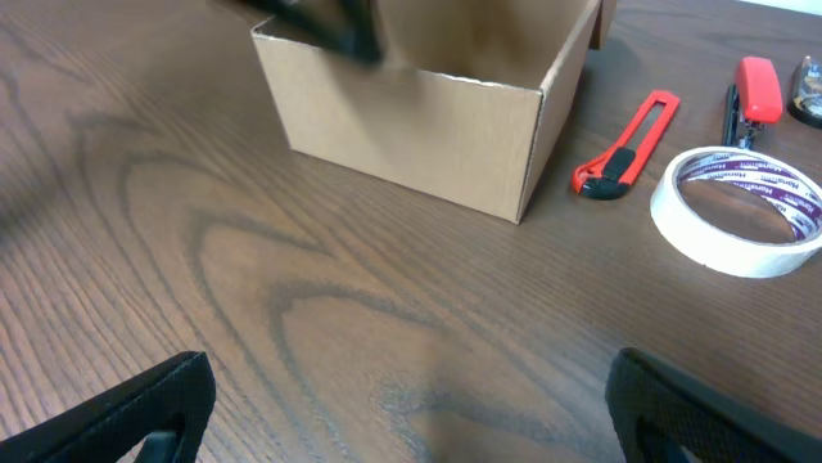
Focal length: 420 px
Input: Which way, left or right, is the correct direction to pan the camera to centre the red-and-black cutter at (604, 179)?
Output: Right
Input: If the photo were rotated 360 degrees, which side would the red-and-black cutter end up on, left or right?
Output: Right
